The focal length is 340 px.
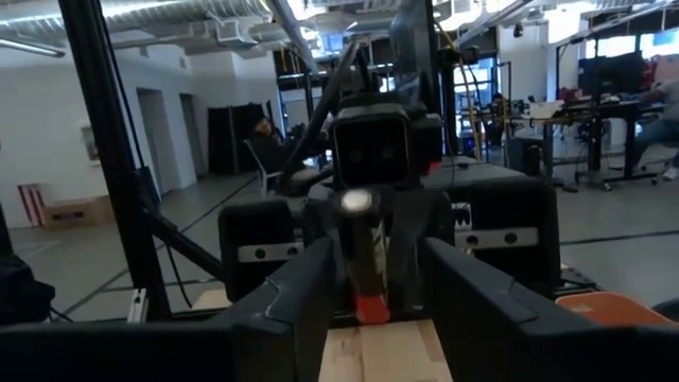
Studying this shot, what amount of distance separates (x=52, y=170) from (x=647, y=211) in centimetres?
699.8

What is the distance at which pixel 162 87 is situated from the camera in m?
5.29

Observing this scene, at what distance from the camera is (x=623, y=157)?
4.15 m

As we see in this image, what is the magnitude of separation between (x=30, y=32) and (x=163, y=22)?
162.2 centimetres

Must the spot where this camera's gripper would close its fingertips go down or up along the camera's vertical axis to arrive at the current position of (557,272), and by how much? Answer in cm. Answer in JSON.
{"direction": "down", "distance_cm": 2.4}

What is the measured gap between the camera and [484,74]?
5.15 metres

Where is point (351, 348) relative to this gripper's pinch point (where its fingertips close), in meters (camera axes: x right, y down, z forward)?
(0.004, 0.215, 0.408)

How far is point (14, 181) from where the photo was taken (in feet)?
15.09

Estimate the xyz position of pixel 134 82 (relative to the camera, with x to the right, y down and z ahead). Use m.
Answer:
(-3.105, -1.661, 5.109)

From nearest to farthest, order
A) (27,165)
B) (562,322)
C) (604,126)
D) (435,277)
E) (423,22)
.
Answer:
(562,322) < (435,277) < (423,22) < (604,126) < (27,165)

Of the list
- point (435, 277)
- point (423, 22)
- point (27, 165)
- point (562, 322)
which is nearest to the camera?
point (562, 322)

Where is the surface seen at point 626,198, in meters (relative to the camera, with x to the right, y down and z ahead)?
(2.978, 0.059, 3.565)

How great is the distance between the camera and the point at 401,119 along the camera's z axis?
0.678 feet

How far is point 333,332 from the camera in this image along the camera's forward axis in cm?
56.3

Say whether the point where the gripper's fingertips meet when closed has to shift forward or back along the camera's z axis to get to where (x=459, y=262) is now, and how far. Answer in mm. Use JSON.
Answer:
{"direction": "back", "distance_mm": 25}

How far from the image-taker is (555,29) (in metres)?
4.96

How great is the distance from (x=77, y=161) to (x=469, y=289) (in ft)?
19.73

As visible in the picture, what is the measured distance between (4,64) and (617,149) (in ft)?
25.66

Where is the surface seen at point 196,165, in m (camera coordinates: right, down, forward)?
(-2.402, -0.469, 5.694)

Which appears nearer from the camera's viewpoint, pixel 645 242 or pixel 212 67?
pixel 645 242

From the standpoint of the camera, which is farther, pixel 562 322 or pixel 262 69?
pixel 262 69

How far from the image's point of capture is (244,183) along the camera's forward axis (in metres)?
5.50

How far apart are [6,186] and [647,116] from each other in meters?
8.11

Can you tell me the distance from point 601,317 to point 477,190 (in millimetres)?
438

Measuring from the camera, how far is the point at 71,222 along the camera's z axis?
463.1 centimetres

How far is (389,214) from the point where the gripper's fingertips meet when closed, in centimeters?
6.5

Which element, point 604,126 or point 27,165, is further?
point 27,165
